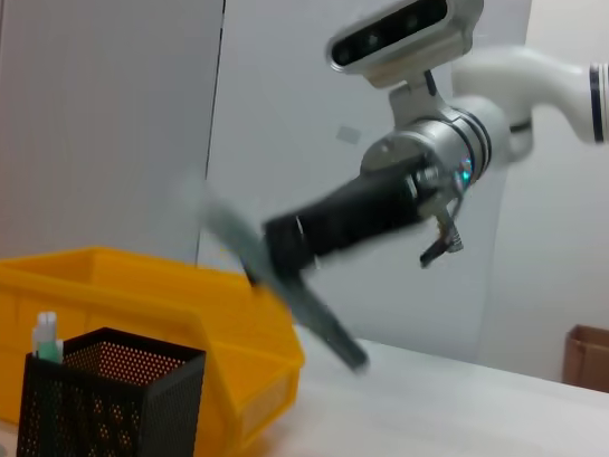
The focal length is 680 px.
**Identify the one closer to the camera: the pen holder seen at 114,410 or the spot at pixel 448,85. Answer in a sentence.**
Out of the pen holder seen at 114,410 and the spot at pixel 448,85, closest to the camera is the pen holder seen at 114,410.

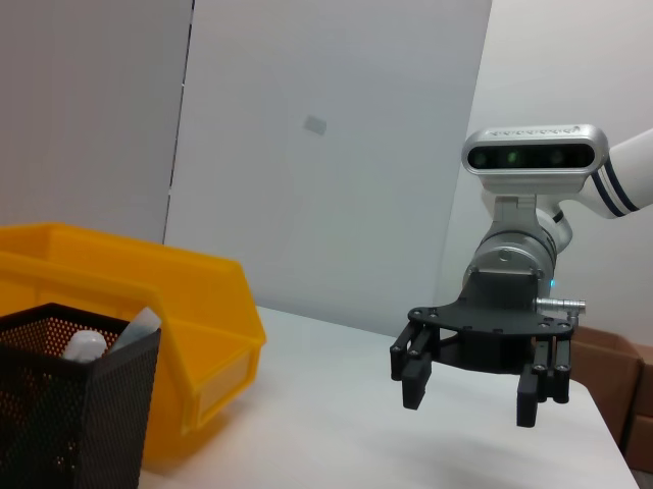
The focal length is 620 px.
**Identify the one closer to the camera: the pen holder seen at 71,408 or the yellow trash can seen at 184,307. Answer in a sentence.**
Out of the pen holder seen at 71,408 and the yellow trash can seen at 184,307, closest to the camera is the pen holder.

